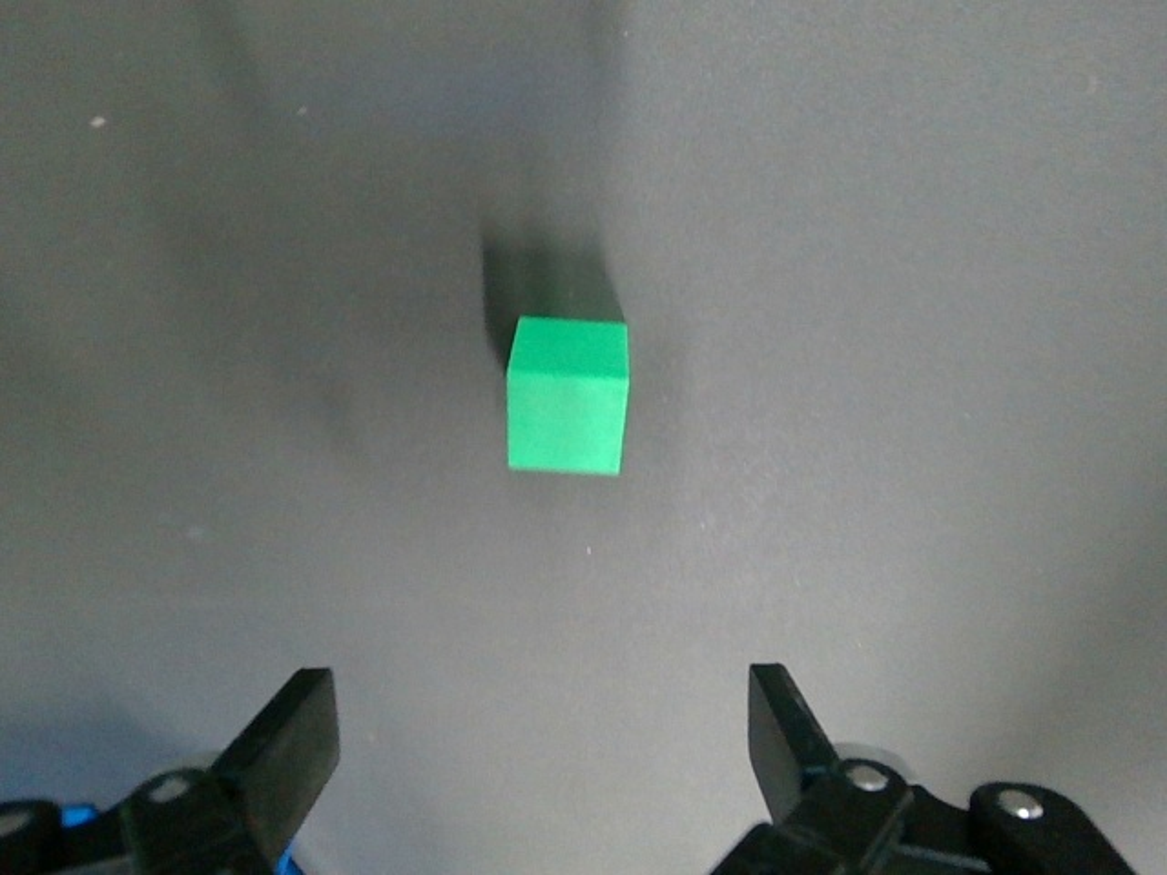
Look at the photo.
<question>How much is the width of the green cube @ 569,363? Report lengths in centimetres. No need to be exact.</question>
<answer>Approximately 3 cm</answer>
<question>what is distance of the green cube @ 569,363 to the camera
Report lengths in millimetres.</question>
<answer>Approximately 205 mm</answer>
